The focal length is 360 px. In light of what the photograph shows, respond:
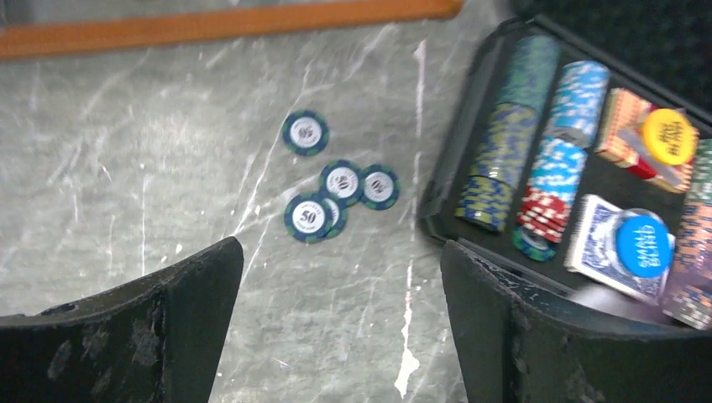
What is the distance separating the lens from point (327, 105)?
32.4cm

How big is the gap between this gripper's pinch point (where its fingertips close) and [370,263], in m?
0.169

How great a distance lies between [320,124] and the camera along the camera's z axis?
0.319 meters

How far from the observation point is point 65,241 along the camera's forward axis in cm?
26.7

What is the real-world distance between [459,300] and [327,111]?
24.1 cm

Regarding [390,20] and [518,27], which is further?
[390,20]

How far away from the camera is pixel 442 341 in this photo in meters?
0.318

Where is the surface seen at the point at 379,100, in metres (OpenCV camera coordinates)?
(0.022, -0.096, 0.335)

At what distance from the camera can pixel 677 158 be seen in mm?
303

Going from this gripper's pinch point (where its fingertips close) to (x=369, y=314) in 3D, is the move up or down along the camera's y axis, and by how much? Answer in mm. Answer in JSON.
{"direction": "down", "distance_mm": 76}

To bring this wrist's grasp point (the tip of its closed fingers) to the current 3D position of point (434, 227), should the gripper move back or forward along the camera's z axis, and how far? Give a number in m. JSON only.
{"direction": "forward", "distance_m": 0.133}

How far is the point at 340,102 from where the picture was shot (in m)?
0.327

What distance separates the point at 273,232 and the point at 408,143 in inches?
5.76

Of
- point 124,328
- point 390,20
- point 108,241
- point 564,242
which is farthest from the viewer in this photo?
point 390,20

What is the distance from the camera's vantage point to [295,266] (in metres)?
0.300

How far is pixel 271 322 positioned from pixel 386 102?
0.217m

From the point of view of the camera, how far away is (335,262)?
0.307 metres

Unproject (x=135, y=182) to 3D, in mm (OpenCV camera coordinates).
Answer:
(-172, -17, 282)

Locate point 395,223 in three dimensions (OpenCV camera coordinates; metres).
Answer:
(0.036, 0.018, 0.323)

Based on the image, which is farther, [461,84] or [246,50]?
[461,84]

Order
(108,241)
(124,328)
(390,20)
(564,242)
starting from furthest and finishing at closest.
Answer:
1. (390,20)
2. (564,242)
3. (108,241)
4. (124,328)

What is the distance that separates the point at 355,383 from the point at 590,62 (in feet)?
1.110

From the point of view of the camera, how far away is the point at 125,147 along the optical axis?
0.931ft

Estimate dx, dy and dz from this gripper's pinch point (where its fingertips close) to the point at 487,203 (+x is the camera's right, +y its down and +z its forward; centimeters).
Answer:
(10.5, -1.8, 12.1)

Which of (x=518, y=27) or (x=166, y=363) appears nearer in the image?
(x=166, y=363)

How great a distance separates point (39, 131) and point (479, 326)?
33.6 cm

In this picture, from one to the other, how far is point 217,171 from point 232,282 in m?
0.181
